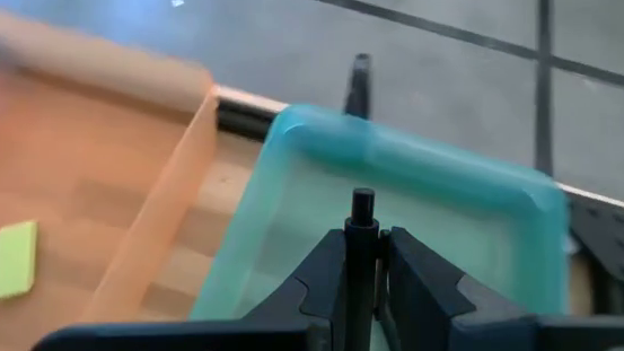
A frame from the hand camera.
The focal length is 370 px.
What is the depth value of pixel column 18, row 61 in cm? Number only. 30.0
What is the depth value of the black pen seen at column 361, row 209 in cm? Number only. 10.2
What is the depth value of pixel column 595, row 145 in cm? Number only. 141.4
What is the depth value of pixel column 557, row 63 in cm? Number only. 163.0
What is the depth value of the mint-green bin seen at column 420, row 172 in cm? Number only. 26.6
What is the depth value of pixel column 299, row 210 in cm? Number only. 27.4
